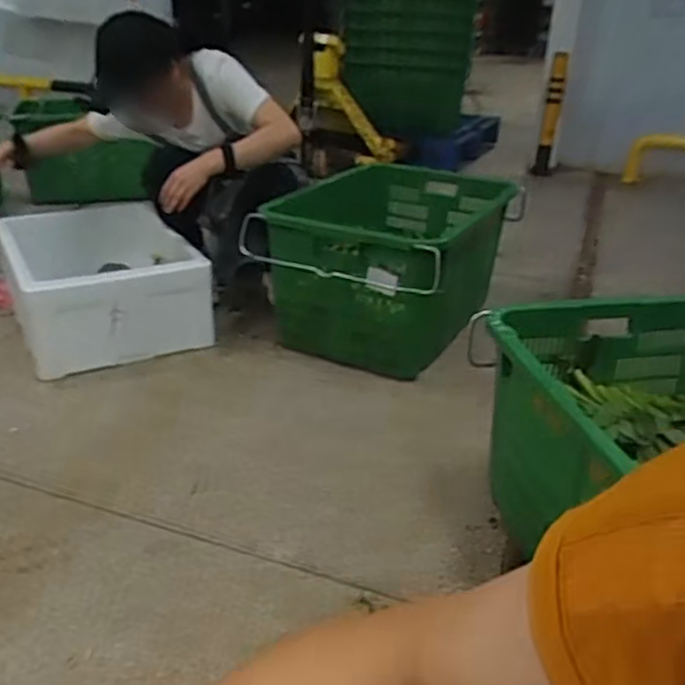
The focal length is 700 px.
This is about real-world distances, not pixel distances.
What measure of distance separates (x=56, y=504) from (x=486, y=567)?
736mm

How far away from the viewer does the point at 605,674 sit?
10.25 inches

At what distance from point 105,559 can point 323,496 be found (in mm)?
384

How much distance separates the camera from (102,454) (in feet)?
4.433

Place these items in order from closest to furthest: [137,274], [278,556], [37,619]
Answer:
[37,619], [278,556], [137,274]

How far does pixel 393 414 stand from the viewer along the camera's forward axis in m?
1.519

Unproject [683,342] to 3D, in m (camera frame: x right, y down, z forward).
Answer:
(0.605, 0.001, 1.236)

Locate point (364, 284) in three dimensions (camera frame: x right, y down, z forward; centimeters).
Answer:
(4.7, -12.6, 151.9)

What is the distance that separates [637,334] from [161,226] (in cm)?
120.3

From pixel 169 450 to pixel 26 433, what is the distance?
0.991ft

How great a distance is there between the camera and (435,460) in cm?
137.2

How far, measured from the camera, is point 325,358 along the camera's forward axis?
5.657ft

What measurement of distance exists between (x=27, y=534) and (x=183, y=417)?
40.0 cm

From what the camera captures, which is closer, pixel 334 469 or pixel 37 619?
pixel 37 619

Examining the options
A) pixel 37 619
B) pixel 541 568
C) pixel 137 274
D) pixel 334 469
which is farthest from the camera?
pixel 137 274

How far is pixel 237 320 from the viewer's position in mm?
1894

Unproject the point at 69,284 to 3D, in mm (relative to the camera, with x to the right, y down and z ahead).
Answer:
(-586, -124, 1494)

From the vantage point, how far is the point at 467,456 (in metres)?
1.377

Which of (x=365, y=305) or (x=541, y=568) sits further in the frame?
(x=365, y=305)

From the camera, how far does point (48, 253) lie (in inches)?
73.21

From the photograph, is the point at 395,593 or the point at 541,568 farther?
the point at 395,593

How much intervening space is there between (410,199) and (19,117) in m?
1.519

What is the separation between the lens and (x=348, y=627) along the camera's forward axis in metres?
0.376
